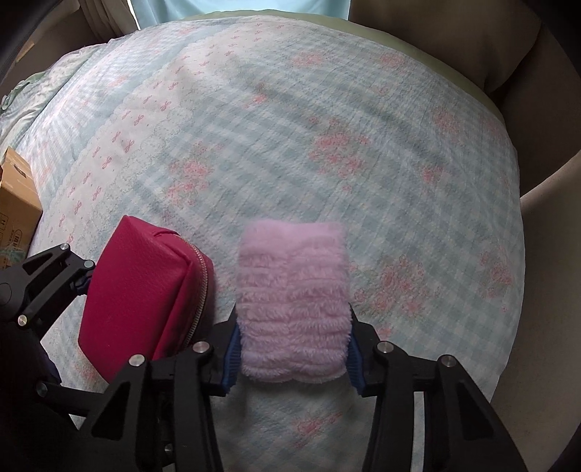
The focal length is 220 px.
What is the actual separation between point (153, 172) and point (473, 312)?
0.28m

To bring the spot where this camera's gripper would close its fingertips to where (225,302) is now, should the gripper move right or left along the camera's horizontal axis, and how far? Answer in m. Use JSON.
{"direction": "left", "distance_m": 0.041}

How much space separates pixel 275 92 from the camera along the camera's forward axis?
176mm

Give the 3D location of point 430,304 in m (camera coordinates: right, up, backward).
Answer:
(0.094, -0.037, -0.125)

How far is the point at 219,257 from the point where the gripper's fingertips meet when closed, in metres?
0.06

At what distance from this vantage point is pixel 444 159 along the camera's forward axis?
15.3 centimetres

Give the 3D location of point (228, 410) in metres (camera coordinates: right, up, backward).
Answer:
(-0.039, -0.102, -0.109)

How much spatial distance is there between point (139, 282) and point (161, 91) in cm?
25.7

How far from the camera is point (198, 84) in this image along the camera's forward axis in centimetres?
18.9

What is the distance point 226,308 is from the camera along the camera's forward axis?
0.420 feet

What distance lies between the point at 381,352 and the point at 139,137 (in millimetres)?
269

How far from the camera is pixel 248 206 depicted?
145 mm

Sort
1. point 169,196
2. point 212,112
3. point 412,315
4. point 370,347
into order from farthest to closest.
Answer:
point 212,112 → point 169,196 → point 412,315 → point 370,347

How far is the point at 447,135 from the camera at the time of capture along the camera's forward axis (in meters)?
0.16

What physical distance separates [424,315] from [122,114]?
0.39 meters

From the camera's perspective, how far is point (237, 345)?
0.09m

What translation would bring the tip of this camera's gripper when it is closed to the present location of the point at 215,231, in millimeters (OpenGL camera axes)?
(-51, 48, -12)

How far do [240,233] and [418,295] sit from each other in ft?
0.41

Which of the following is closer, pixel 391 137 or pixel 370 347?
pixel 370 347

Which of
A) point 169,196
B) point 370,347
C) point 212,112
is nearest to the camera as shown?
point 370,347

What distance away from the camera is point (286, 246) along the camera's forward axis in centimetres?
9.5

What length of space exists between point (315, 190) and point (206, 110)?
0.14 m

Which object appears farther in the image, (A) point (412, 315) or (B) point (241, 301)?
(A) point (412, 315)

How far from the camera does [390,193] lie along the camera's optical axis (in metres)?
0.14

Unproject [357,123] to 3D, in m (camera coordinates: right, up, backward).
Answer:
(0.056, 0.106, -0.162)

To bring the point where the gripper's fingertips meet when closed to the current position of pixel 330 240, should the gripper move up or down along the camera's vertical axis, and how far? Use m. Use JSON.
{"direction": "up", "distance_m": 0.040}
